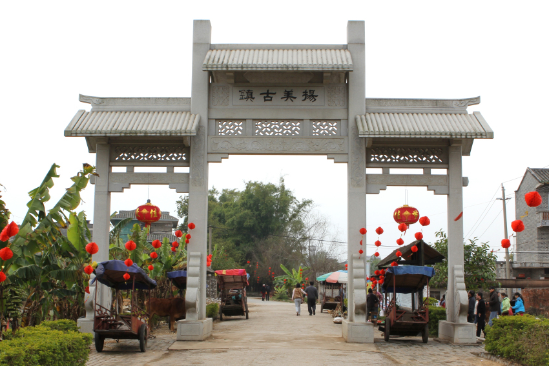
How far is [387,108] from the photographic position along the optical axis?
1439cm

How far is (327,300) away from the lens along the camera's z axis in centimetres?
2877

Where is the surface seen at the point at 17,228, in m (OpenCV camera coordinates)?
(-3.75, 0.66, 7.76)

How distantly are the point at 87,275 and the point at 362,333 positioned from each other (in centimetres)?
748

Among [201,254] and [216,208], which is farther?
[216,208]

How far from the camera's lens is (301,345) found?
42.0ft

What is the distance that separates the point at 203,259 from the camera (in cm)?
1374

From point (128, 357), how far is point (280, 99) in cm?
735

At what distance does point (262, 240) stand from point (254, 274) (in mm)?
3082

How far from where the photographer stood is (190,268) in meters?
13.4

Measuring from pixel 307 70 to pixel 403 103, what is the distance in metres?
2.92

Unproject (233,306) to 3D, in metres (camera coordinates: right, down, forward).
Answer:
(-1.69, 5.09, 22.05)

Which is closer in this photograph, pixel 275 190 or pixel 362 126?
pixel 362 126

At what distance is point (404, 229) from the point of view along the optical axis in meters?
13.4

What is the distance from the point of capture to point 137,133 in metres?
13.1

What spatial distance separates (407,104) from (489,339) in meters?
6.28

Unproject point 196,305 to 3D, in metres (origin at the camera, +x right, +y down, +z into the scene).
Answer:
(-1.94, 3.04, 13.21)

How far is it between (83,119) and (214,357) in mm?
6961

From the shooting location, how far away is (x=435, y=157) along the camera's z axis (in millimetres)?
14099

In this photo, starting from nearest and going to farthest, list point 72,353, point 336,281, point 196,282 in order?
point 72,353, point 196,282, point 336,281

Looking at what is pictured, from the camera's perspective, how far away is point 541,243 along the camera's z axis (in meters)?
33.4

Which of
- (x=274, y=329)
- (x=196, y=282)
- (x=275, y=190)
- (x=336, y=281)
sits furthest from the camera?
(x=275, y=190)

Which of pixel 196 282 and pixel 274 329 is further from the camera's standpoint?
pixel 274 329
